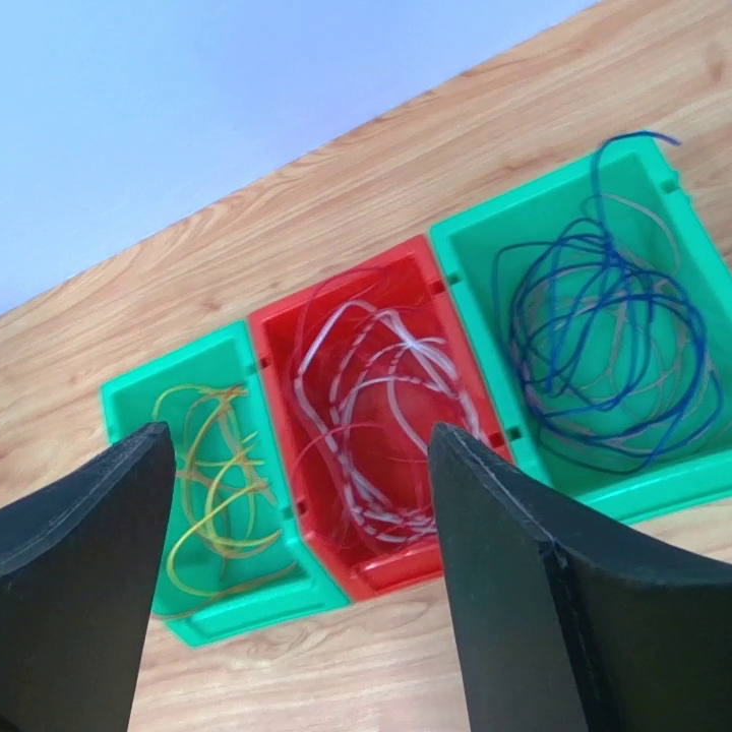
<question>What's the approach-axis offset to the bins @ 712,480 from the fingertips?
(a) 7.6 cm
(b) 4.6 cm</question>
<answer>(a) 7.6 cm</answer>
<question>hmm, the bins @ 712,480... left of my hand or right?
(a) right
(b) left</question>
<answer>(a) right</answer>
